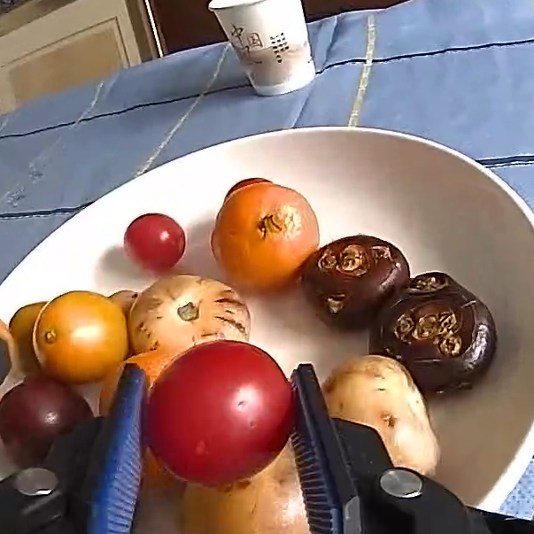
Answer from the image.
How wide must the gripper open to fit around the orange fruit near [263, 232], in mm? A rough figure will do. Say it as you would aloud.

Forty-two millimetres

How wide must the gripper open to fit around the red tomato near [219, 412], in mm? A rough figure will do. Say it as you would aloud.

Thirty-two millimetres

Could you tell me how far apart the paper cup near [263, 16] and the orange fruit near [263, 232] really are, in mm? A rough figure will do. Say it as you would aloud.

Two hundred thirty-one millimetres

